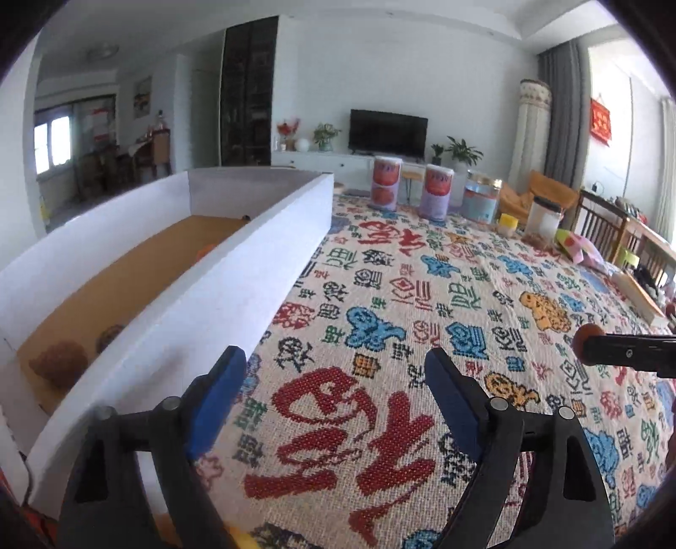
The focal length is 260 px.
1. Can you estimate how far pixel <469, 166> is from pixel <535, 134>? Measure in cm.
around 90.5 cm
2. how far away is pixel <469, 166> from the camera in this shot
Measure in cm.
around 241.1 cm
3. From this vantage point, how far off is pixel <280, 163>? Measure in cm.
around 288.1 cm
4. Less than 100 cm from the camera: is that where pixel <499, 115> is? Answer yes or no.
no
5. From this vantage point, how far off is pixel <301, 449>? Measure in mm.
around 142 mm
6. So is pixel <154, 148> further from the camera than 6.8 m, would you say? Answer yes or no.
no
